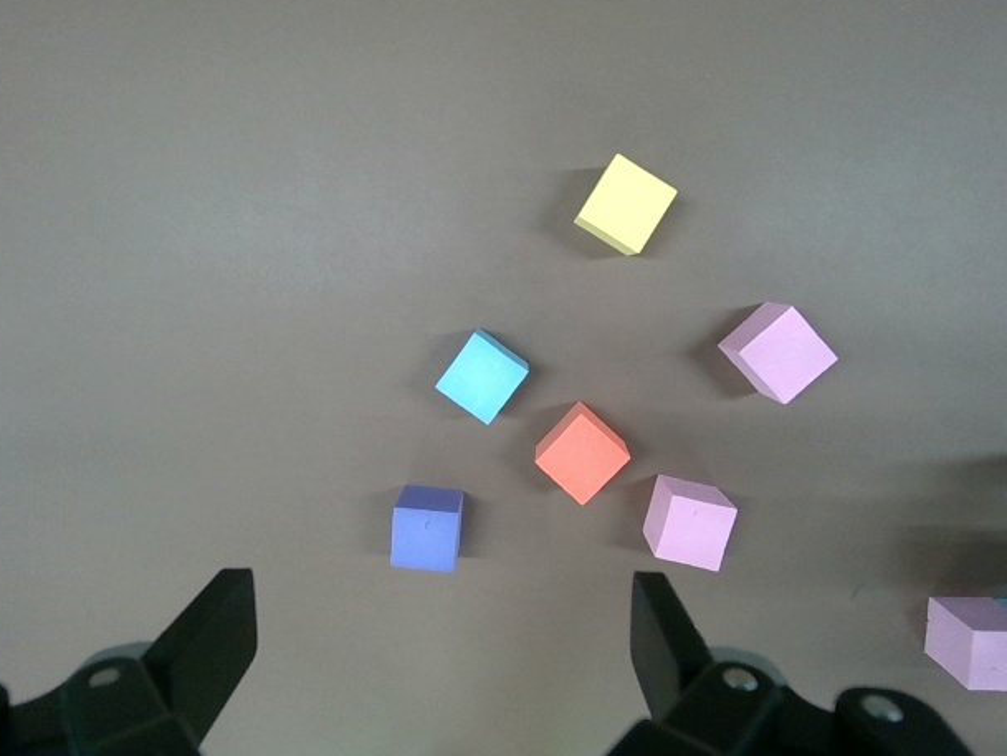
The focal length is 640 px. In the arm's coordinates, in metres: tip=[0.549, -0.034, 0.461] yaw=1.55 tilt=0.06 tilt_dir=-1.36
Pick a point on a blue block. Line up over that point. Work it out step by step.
Blue block: pixel (483, 376)
Spot straight below the gripper: (498, 389)
Gap right in the picture: about -0.013 m
Gap up in the picture: about 0.012 m
Picture right, in the arm's axes = (cos(yaw), sin(yaw)) = (cos(1.55), sin(1.55)) = (0.021, 1.000)
Picture up, in the arm's axes = (-sin(yaw), cos(yaw)) = (-1.000, 0.021)
Move = gap right * picture right + gap up * picture up = -0.013 * (0.021, 1.000) + 0.012 * (-1.000, 0.021) = (-0.012, -0.013) m
New position = tip + move = (0.549, -0.034) + (-0.012, -0.013) = (0.537, -0.047) m
Distance to move = sqrt((-0.012)^2 + (-0.013)^2) = 0.018 m
Lined up before the move (within 0.02 m)? 0.018 < 0.02, so yes
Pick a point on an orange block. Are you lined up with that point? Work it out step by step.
Orange block: pixel (582, 454)
Spot straight below the gripper: (498, 389)
Gap right in the picture: about 0.073 m
Gap up in the picture: about -0.058 m
Picture right, in the arm's axes = (cos(yaw), sin(yaw)) = (cos(1.55), sin(1.55)) = (0.021, 1.000)
Picture up, in the arm's axes = (-sin(yaw), cos(yaw)) = (-1.000, 0.021)
Move = gap right * picture right + gap up * picture up = 0.073 * (0.021, 1.000) + (-0.058) * (-1.000, 0.021) = (0.060, 0.072) m
New position = tip + move = (0.549, -0.034) + (0.060, 0.072) = (0.609, 0.038) m
Distance to move = sqrt(0.060^2 + 0.072^2) = 0.094 m
Lined up (within 0.02 m)? 0.094 >= 0.02, so no
